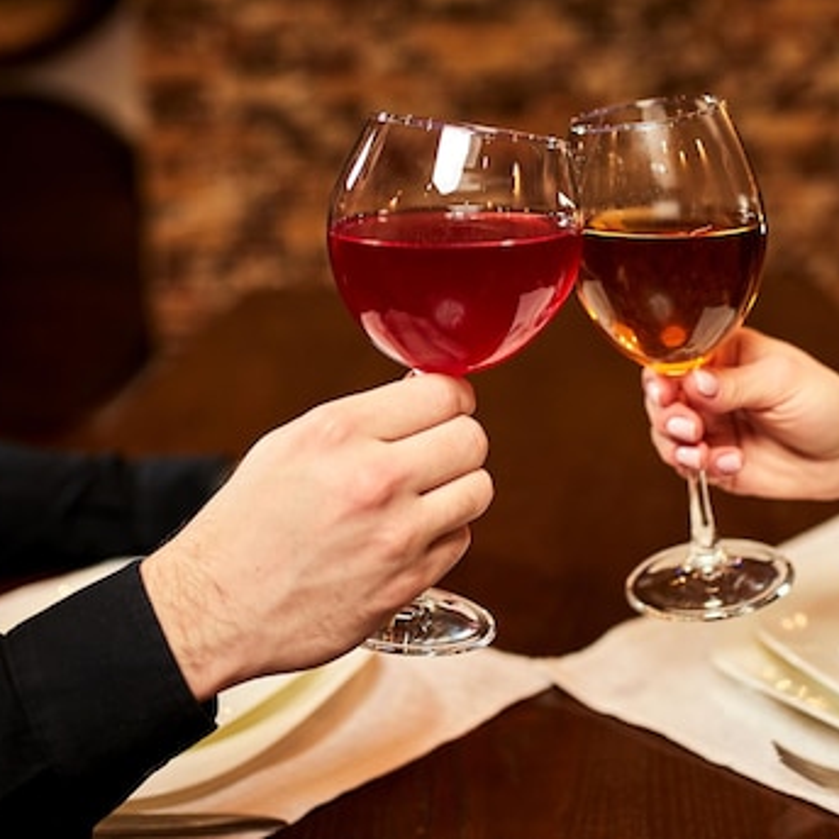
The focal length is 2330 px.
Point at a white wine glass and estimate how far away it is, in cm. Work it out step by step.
Location: (449, 279)
Opposite edges: (435, 654), (459, 123)
Span in the image = √((459 − 435)² + (654 − 123)²) = 532 px
Physical span ≈ 24.4 cm
Depth = focal length × physical span / span in the image = 2330 × 24.4 / 532 = 106.9 cm
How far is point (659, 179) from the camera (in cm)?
114.4
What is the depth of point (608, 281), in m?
1.15
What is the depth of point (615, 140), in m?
1.15
